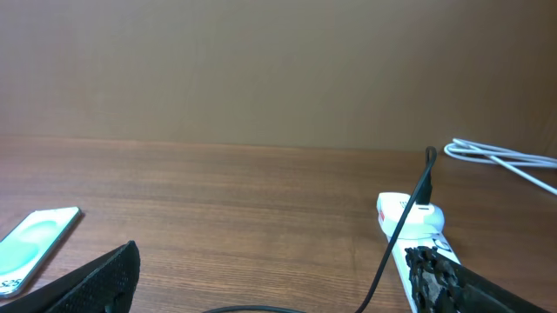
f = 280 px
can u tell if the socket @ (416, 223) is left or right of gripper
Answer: Right, that's it.
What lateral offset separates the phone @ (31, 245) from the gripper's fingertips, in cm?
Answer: About 30 cm left, I think.
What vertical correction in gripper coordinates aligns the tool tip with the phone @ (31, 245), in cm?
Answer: Go 17 cm down.
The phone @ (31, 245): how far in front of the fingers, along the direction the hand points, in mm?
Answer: Approximately 194 mm.
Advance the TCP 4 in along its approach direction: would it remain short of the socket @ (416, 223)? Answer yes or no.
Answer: Yes.
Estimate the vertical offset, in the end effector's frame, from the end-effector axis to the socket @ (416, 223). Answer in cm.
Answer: Go 13 cm down.
